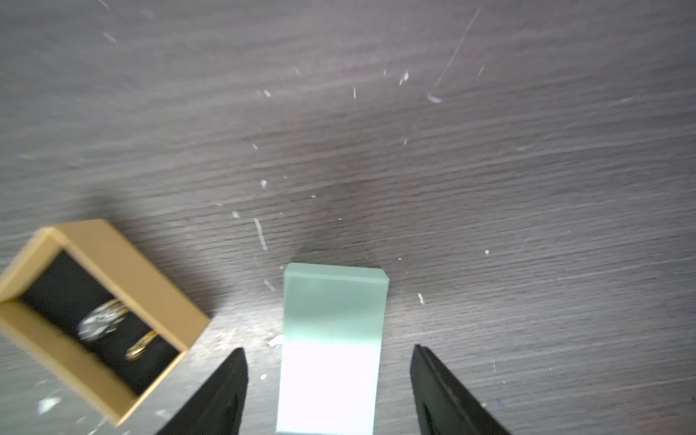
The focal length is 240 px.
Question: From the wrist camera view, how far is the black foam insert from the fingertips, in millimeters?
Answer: 145 millimeters.

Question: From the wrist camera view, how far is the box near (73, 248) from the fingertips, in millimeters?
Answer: 123 millimeters.

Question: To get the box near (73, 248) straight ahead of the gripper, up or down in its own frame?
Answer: Up.

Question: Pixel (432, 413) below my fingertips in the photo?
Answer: Yes.

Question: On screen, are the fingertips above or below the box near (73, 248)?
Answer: Below.

